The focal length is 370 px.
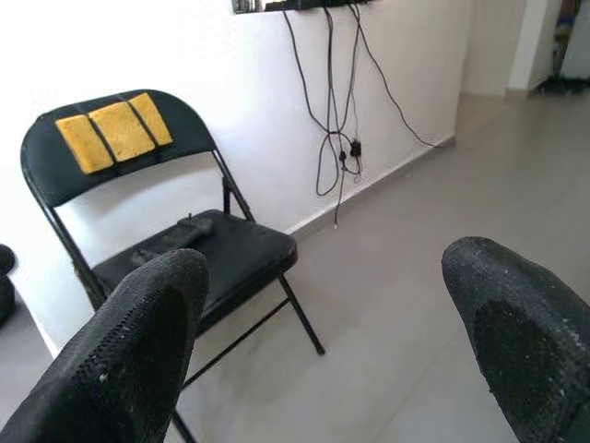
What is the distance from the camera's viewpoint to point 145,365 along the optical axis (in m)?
0.07

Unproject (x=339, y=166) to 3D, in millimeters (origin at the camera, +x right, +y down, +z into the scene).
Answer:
(180, -208, 1522)

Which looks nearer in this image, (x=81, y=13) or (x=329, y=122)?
(x=81, y=13)

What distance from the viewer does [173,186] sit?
1.05m

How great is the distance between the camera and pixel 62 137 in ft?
2.46

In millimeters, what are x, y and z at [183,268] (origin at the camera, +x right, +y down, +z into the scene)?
(-26, 12, 89)

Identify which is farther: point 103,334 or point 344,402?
point 344,402

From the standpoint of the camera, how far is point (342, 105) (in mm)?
1425

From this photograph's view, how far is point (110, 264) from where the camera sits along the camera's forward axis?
85.1 cm

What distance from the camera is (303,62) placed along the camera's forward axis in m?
1.23

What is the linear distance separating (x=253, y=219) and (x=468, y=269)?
89.2 centimetres

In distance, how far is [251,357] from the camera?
3.337ft

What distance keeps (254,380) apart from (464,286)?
959mm

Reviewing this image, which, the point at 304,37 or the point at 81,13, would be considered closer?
the point at 81,13

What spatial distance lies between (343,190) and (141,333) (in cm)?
155.1

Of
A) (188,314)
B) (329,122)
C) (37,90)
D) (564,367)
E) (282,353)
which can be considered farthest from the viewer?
(329,122)

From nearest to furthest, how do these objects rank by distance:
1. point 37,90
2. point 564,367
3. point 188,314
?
point 564,367
point 188,314
point 37,90

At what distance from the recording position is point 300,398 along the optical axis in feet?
2.96

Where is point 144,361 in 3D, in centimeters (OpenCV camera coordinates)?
(-2.7, 2.5, 6.6)

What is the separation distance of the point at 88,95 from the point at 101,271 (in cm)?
39.7

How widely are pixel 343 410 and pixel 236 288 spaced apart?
1.334ft

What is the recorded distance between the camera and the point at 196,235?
34.05 inches

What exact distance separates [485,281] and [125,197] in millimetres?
1007
